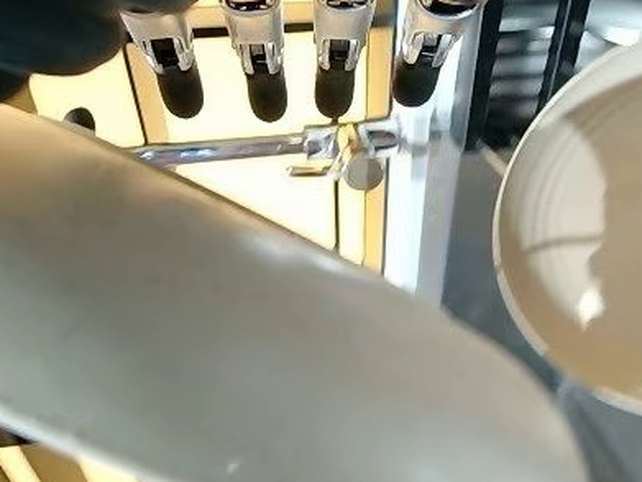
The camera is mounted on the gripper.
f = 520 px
<question>How far does the camera sit from the surface at x=186, y=209? (in m) Just the number.</question>
<answer>0.097</answer>
<question>Is it the surface at x=210, y=328 or the surface at x=575, y=171 that's farther from the camera?</question>
<answer>surface at x=575, y=171</answer>
<question>What's the distance to the surface at x=273, y=356 from the camera position? (in m) Just the number.</question>
<answer>0.086</answer>
<question>Which sits further from the lens, the surface at x=250, y=38 or the surface at x=109, y=246?</question>
<answer>surface at x=250, y=38</answer>
